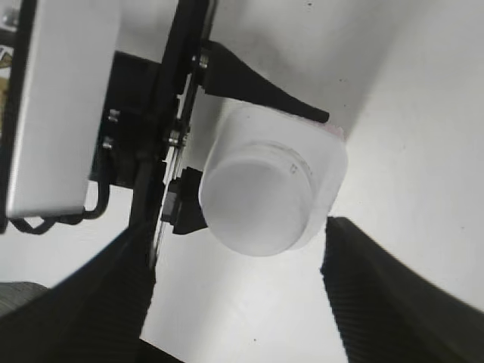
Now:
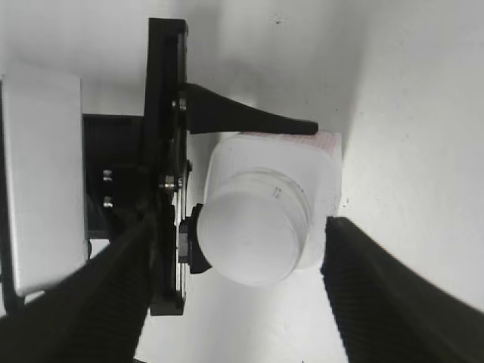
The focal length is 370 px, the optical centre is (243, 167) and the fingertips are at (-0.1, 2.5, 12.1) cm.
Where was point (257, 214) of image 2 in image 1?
[272, 186]
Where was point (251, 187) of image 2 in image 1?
[270, 159]
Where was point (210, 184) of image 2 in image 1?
[218, 148]
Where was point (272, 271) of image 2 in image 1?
[269, 245]
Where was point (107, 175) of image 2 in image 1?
[113, 115]
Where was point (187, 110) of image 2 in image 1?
[207, 68]
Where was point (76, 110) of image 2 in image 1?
[112, 38]
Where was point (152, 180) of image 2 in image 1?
[158, 131]
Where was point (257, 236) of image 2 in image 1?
[263, 208]
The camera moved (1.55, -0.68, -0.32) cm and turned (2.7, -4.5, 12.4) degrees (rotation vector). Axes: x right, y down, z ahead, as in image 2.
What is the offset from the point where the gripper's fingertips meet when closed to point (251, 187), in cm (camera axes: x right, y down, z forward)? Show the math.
In image 1: (270, 159)
Lens distortion: small
Corrected for the turn = (270, 159) rotated by (-2.7, 4.5, -12.4) degrees = (299, 168)
Disparity in x = 299 - 251 = 48 px
Pixels from centre = 299 - 243 = 56 px
Depth = (focal length * move right - pixels from centre * move ahead) / disparity = (370 * 1.55 - 56 * (-0.32)) / 48 = (573.5 - (-17.92)) / 48 = 591.42 / 48 = 12.3 cm
Right of the camera = (x - centre x) * depth / focal length = (251 - 243) * 12.3 / 370 = 0.3 cm
Down from the camera = (y - centre y) * depth / focal length = (187 - 167) * 12.3 / 370 = 0.7 cm
Offset = (right, down, depth) - fingertips = (0.3, 0.7, 12.3) - (-0.1, 2.5, 12.1) = (0.4, -1.8, 0.2) cm
Is that point where the fingertips would close? maybe
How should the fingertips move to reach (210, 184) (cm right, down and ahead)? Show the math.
In image 1: (218, 148)
Lens distortion: small
Corrected for the turn = (218, 148) rotated by (-2.7, 4.5, -12.4) degrees = (245, 168)
Disparity in x = 245 - 210 = 35 px
Pixels from centre = 245 - 243 = 2 px
Depth = (focal length * move right - pixels from centre * move ahead) / disparity = (370 * 1.55 - 2 * (-0.32)) / 35 = (573.5 - (-0.64)) / 35 = 574.14 / 35 = 16.4 cm
Right of the camera = (x - centre x) * depth / focal length = (210 - 243) * 16.4 / 370 = -1.5 cm
Down from the camera = (y - centre y) * depth / focal length = (184 - 167) * 16.4 / 370 = 0.8 cm
Offset = (right, down, depth) - fingertips = (-1.5, 0.8, 16.4) - (-0.1, 2.5, 12.1) = (-1.4, -1.7, 4.3) cm
Is that point where the fingertips would close? no
